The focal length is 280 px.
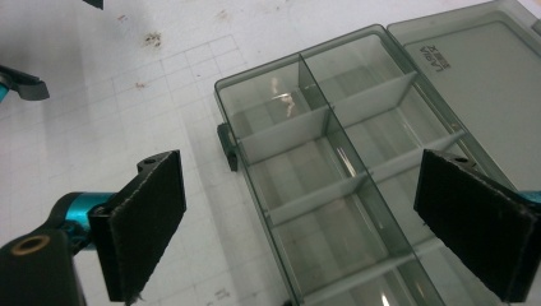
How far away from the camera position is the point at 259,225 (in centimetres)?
19.1

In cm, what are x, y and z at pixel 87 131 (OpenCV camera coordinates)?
(-15.6, -1.8, 23.5)

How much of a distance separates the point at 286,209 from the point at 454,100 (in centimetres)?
14.9

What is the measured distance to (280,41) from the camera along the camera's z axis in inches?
10.09

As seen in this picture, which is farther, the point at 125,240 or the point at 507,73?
the point at 507,73

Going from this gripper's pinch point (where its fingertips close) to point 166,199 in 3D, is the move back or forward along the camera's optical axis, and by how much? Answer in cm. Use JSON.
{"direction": "back", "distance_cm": 2.8}

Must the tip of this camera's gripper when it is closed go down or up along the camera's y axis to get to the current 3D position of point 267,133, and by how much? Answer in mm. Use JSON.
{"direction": "up", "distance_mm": 19}

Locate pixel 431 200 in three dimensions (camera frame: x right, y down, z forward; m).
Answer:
(0.054, 0.016, 0.092)

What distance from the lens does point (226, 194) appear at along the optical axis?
0.661ft

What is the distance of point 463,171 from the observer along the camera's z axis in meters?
0.08

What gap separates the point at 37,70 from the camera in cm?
26.9

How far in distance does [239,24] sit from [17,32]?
241mm

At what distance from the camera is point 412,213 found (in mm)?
184

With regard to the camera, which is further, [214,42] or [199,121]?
[214,42]

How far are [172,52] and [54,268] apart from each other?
247 mm

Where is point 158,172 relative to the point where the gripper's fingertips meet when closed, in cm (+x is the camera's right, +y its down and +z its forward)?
(-4.1, -0.1, -3.2)

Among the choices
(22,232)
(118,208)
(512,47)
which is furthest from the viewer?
(512,47)

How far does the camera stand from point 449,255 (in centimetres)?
17.2

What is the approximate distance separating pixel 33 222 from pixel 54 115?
0.313 feet

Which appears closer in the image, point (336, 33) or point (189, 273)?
point (189, 273)

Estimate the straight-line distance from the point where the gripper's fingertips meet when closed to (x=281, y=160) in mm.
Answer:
96

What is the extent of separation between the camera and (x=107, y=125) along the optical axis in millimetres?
236

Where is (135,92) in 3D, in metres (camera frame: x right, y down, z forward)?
(-0.120, -0.054, 0.247)

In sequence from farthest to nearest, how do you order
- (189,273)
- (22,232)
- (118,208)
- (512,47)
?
(512,47) → (22,232) → (189,273) → (118,208)

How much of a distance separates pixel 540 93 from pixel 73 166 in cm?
36.9

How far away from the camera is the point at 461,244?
3.07 inches

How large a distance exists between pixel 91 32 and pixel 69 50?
28 mm
